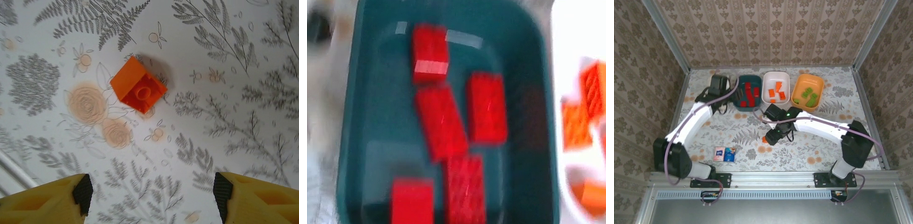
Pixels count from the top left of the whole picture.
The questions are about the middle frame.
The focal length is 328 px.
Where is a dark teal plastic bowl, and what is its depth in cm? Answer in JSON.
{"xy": [369, 182], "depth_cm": 27.8}
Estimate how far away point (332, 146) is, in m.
0.279
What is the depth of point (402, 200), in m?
0.250
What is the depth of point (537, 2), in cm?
39.3
